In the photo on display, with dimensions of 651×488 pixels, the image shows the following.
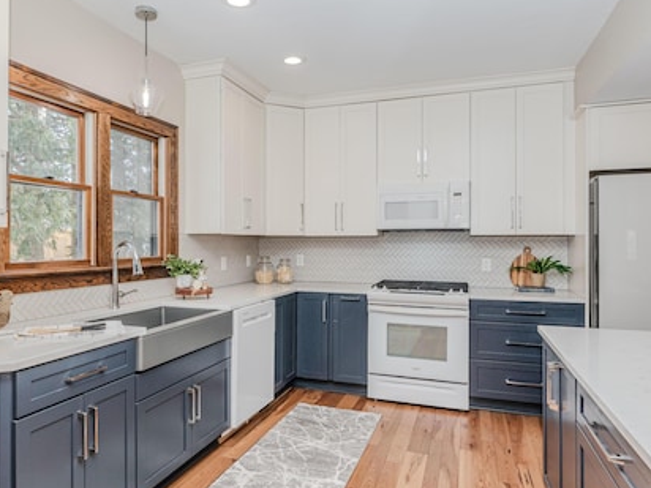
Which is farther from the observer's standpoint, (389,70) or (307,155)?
(307,155)

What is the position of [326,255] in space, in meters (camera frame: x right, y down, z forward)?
(-0.01, 0.10, 4.73)

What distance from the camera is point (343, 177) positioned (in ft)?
14.3

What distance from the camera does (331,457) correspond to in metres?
2.88

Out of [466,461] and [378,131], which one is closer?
[466,461]

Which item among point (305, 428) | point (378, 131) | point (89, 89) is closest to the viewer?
point (89, 89)

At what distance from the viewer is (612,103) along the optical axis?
11.3ft

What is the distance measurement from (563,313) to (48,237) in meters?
3.34

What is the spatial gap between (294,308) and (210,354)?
135 centimetres

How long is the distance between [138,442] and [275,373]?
5.24ft

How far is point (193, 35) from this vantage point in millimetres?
2999

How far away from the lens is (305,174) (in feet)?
14.6

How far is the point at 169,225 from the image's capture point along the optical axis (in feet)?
11.4

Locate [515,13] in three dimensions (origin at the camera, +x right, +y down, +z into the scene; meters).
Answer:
(1.04, -1.28, 2.81)

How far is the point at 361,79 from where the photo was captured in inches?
155

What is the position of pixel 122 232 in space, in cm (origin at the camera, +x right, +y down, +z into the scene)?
(-132, -7, 308)

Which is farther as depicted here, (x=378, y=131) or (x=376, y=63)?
(x=378, y=131)

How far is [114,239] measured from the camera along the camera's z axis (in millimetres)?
2988

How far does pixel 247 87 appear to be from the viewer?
3908 mm

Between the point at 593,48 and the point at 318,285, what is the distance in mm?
2665

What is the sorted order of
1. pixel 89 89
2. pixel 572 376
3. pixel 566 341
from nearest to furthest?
pixel 572 376 → pixel 566 341 → pixel 89 89

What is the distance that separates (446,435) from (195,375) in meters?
1.73

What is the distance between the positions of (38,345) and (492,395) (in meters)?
3.06
